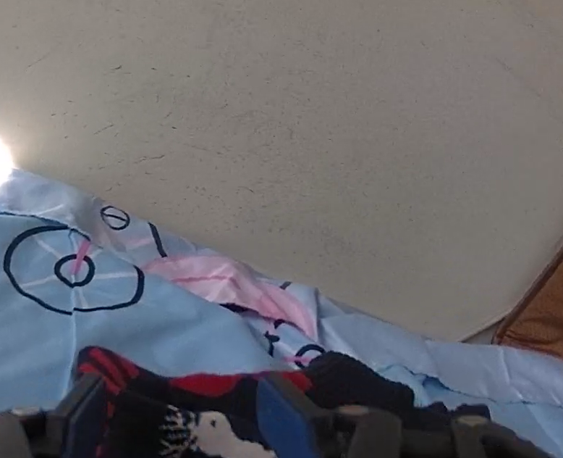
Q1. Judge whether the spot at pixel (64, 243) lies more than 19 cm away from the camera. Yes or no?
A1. yes

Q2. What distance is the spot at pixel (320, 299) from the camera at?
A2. 38.8 cm

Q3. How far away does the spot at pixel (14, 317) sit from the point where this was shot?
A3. 22.5 cm

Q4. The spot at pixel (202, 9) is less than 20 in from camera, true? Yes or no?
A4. yes

